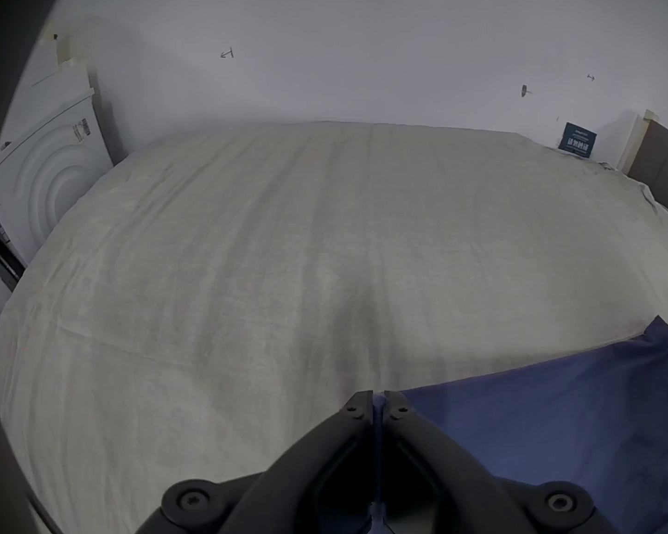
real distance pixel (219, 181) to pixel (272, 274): 29.5 centimeters
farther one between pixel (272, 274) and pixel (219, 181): Pixel (219, 181)
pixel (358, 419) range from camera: 8.3 centimeters
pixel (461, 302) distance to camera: 25.1 centimeters
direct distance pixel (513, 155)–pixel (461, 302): 55.4 centimeters
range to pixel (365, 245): 31.8 centimeters
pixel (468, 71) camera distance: 59.9 centimeters
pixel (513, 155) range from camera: 54.2 centimeters
